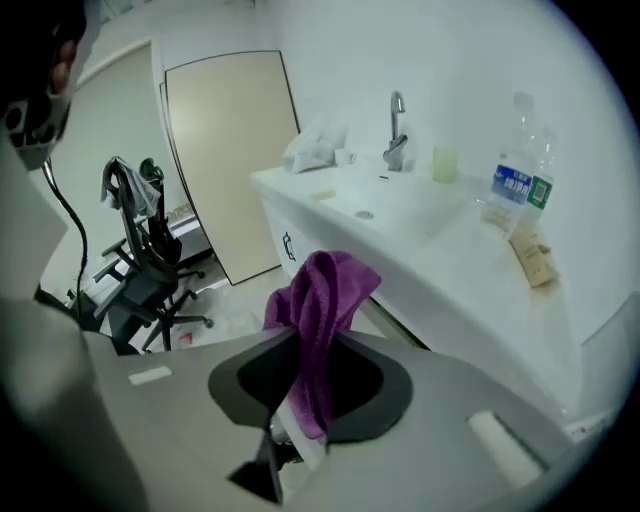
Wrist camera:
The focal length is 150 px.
**Question:** Which is more close to camera, the spot at 265,165 or the spot at 379,321?
**Answer:** The spot at 379,321

**Question:** Please verify whether the lens is less than 0.22 m from the cloth seen at 322,301. Reply YES or NO.
**Answer:** YES

**Question:** What's the length of the vector from the spot at 214,282 to the spot at 192,206? Roughly is fine.
**Answer:** 0.77 m

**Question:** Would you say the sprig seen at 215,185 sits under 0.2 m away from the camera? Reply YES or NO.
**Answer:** Not in the image

